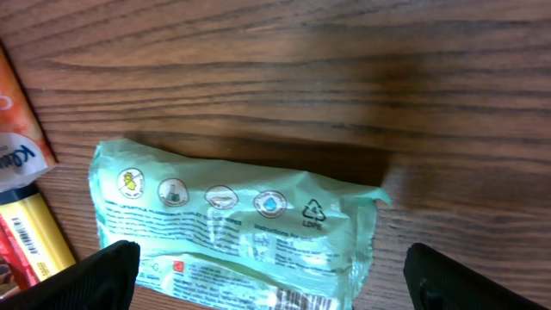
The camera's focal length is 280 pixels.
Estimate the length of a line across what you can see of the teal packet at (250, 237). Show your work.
Real size ~ 12.5 cm
Opposite edges: (96, 210), (372, 259)
Apparent size = sqrt((372 - 96)**2 + (259 - 210)**2) = 280 px
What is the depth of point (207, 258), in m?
0.122
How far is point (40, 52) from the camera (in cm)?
13.8
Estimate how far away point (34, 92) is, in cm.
14.8
